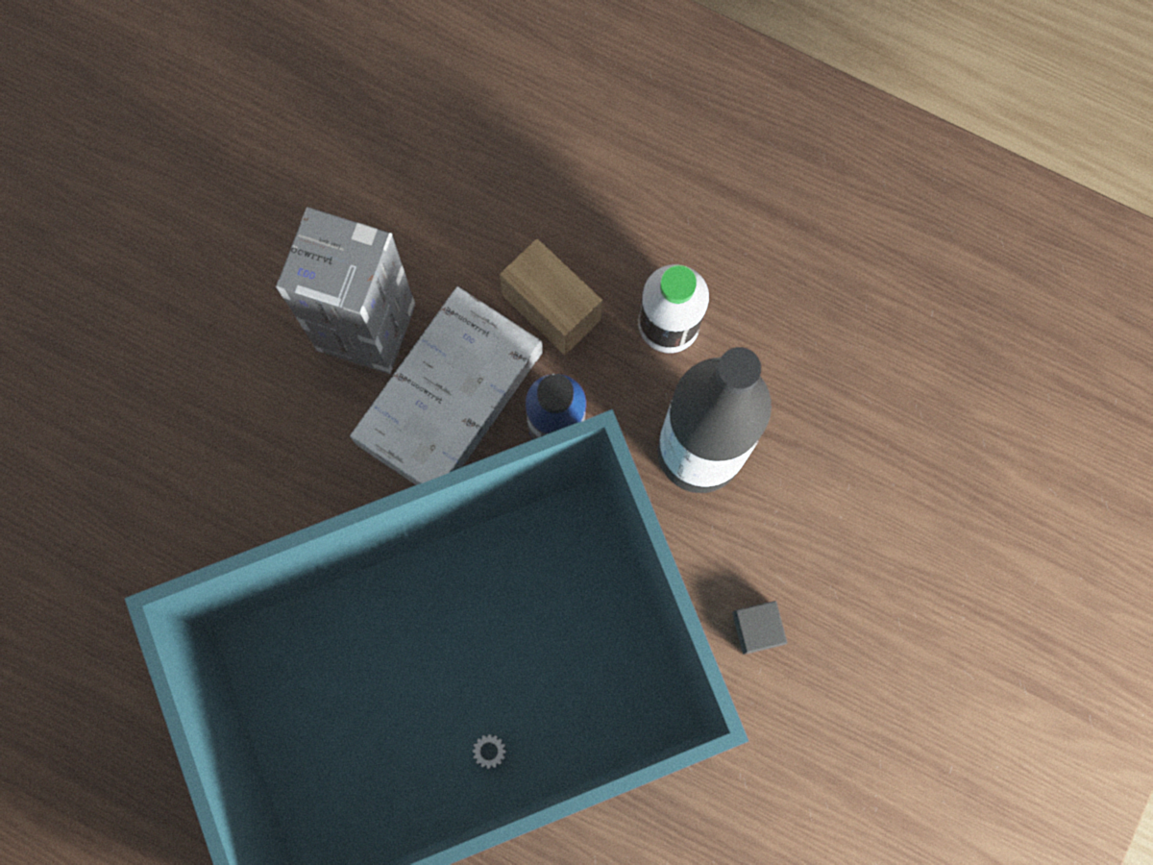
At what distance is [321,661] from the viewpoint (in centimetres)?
126.0

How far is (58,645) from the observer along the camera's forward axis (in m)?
1.26

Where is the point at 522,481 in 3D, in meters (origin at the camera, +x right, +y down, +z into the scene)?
(-0.043, 0.039, 1.165)

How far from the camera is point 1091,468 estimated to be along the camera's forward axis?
1.30 meters

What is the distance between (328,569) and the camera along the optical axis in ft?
3.96

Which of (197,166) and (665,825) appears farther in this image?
(197,166)

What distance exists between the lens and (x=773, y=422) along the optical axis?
1310 mm

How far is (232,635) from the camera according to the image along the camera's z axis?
4.146 ft

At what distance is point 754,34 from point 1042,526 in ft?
1.74

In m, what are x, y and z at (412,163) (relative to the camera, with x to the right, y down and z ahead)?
(-0.152, -0.250, 1.357)

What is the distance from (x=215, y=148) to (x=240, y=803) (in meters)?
0.60

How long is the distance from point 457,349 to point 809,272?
1.089 feet

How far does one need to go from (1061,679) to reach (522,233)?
62.1 cm

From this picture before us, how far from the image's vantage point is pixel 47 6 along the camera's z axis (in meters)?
1.39

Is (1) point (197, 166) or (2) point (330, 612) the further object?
(1) point (197, 166)

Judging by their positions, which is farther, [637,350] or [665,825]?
[637,350]

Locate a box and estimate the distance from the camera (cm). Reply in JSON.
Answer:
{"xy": [348, 289], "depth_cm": 113.0}

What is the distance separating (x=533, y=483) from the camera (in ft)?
3.93
